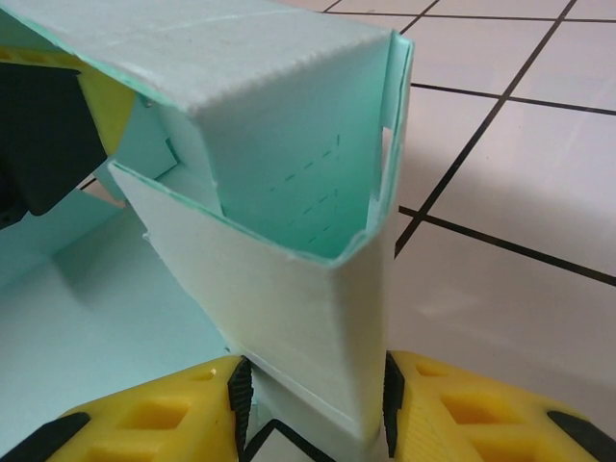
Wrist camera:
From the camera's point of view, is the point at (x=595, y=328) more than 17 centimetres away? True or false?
false
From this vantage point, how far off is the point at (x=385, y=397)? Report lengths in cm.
9.2 centimetres
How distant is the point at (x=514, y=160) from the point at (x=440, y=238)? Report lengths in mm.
58 millimetres
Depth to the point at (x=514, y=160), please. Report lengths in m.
0.175 metres
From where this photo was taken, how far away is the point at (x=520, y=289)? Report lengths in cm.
13.3 centimetres
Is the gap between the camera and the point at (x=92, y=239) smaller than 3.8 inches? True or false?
false
